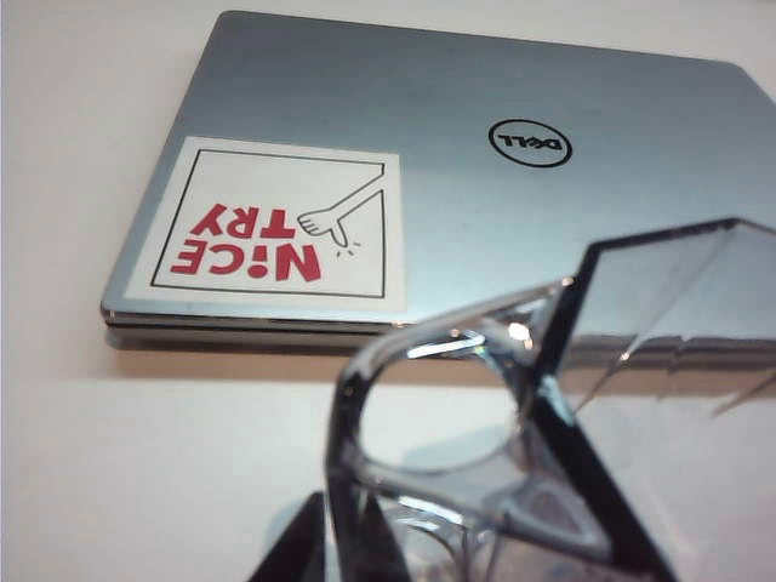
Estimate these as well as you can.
Along the gripper's pointing direction, the closed silver laptop at [486, 218] lies ahead of the fingertips by 14.3 cm.
Taken left-right from the claw, the white-and-red sticker at [274, 226] is located 3.8 cm left.
To bring the tool in line with the closed silver laptop at [486, 218], nudge it right.
